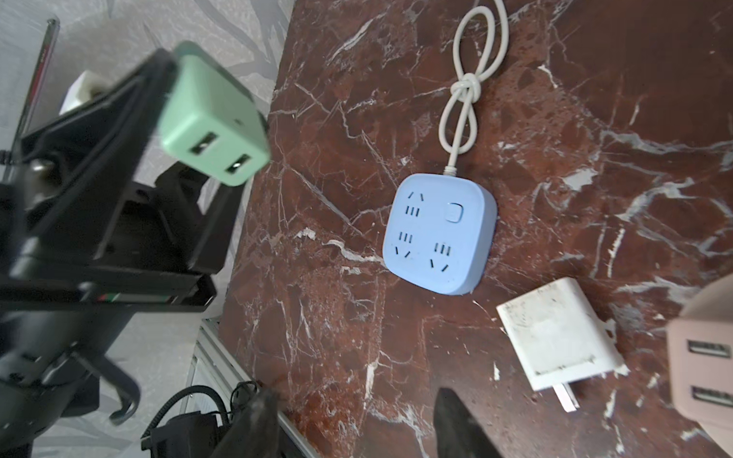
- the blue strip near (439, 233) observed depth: 29.7 centimeters
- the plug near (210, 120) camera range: 11.8 centimeters
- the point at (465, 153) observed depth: 32.6 centimeters
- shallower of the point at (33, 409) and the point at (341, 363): the point at (33, 409)
